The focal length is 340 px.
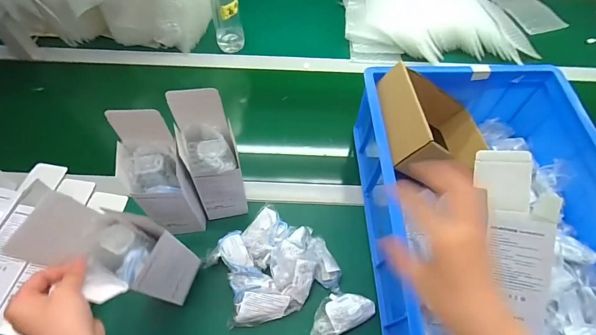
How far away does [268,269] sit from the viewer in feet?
1.786

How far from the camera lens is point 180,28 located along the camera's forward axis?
2.490 feet

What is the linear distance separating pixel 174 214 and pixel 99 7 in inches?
21.86

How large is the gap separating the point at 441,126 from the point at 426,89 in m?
0.080

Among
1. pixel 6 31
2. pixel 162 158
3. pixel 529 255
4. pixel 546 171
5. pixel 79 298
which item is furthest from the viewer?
pixel 6 31

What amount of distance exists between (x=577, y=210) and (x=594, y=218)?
0.087 feet

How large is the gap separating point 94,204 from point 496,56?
0.941 m

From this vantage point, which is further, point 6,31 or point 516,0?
point 516,0

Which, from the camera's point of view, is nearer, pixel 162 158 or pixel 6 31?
pixel 162 158

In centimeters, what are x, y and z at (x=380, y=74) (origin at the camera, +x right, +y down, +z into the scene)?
(14.0, -16.0, 57.8)

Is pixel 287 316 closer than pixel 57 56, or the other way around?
pixel 287 316

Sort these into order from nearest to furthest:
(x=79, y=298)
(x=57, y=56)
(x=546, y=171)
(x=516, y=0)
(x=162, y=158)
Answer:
1. (x=79, y=298)
2. (x=162, y=158)
3. (x=546, y=171)
4. (x=57, y=56)
5. (x=516, y=0)

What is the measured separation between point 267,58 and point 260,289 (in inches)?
21.51

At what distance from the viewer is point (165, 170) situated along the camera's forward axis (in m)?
0.484

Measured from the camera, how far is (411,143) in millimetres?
479

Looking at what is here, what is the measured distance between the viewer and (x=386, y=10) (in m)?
0.808

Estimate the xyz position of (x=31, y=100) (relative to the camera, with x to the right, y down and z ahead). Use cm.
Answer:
(-61.2, -15.4, 77.8)

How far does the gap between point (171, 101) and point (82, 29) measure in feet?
1.750

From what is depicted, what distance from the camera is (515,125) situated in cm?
67.8

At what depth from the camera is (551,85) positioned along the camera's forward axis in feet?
1.944

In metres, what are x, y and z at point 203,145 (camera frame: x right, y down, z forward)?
(-0.135, -0.031, 0.483)

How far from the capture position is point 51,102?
0.794m

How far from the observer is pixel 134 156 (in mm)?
461
